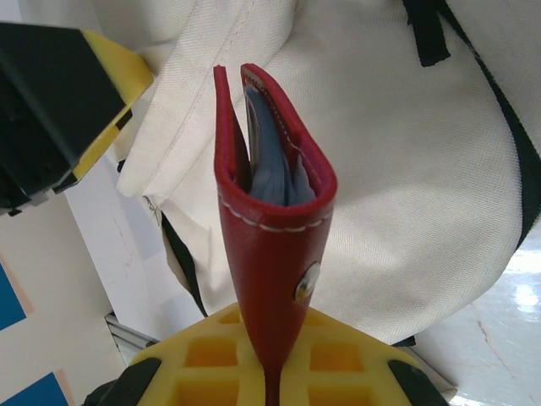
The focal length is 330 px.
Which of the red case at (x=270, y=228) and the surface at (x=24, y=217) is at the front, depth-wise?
The red case at (x=270, y=228)
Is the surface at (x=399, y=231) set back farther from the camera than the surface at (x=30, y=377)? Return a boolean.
False
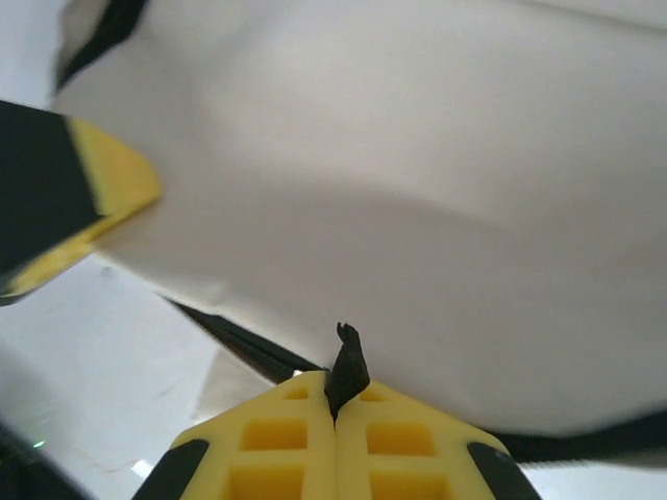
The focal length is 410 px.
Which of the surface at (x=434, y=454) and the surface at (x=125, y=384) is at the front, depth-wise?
The surface at (x=434, y=454)
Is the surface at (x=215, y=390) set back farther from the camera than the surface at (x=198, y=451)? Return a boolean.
True
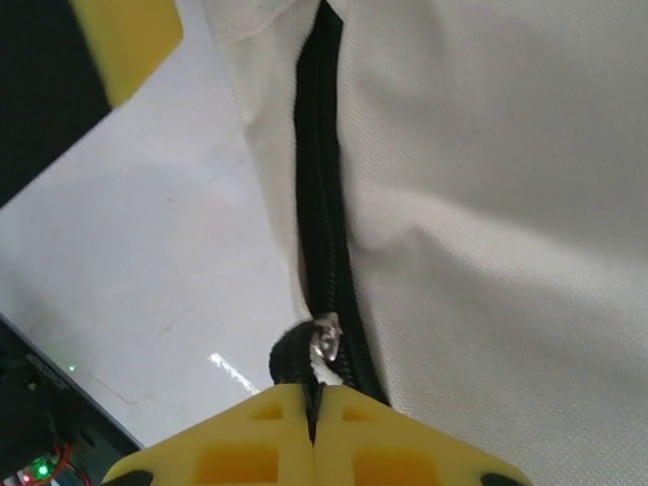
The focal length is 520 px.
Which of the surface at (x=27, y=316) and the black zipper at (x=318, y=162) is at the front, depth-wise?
The black zipper at (x=318, y=162)
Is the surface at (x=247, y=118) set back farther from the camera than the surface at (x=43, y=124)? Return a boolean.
True
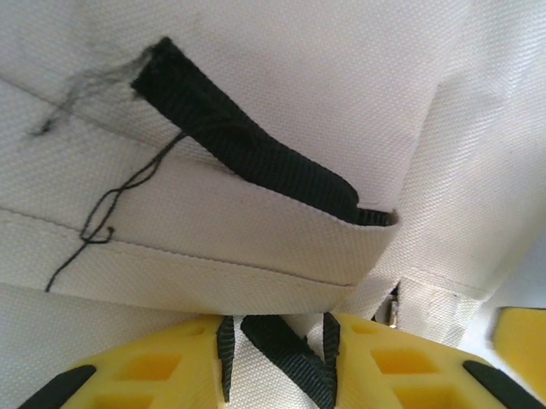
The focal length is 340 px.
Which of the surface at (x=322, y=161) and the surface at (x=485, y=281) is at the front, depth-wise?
The surface at (x=322, y=161)
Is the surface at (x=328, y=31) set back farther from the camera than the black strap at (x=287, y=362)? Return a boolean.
False
